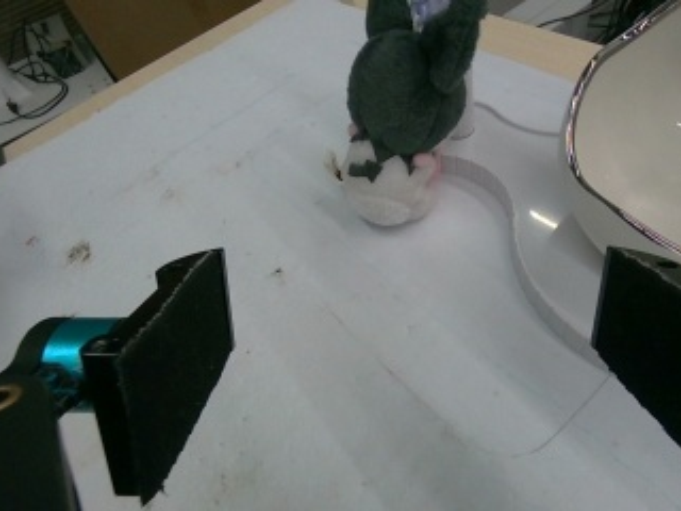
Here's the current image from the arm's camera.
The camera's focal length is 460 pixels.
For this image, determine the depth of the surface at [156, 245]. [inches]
~12 inches.
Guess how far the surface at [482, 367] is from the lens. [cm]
~21 centimetres.
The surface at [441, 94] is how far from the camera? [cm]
~22 centimetres.
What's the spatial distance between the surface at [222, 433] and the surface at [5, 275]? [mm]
~225 millimetres.
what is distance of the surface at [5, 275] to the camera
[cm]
~34 centimetres.
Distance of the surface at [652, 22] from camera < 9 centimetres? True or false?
False.
